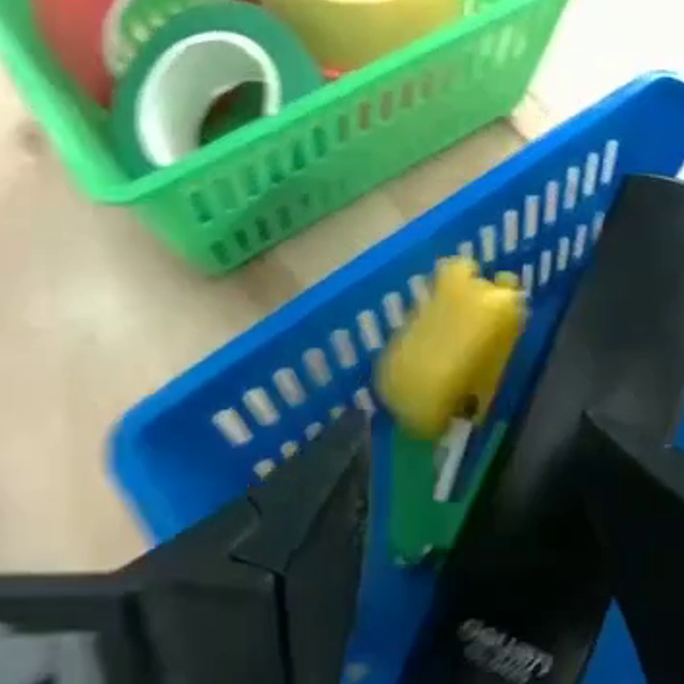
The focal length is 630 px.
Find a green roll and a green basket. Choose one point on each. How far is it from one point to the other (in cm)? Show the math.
Green roll: pixel (225, 51), depth: about 18.0 cm
Green basket: pixel (225, 203), depth: about 16.0 cm
Offset across the image: about 4.9 cm
Depth offset = 18.0 - 16.0 = 2.0 cm
Distance = sqrt(offset across the image^2 + depth offset^2) = sqrt(4.9^2 + 2.0^2) = 5.3 cm
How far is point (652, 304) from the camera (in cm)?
11.4
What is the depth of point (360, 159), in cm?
18.1
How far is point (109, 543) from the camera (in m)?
0.154
